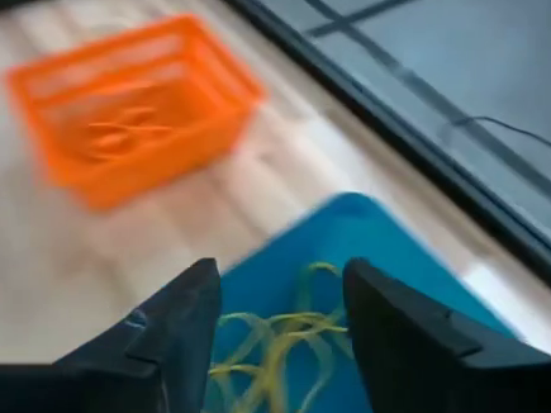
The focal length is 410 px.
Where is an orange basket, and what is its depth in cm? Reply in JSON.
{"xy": [137, 104], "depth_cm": 34.3}
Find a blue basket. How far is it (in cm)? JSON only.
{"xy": [350, 231], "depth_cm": 24.8}
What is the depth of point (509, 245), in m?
0.290
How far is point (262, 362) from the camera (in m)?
0.240
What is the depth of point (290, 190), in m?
0.312
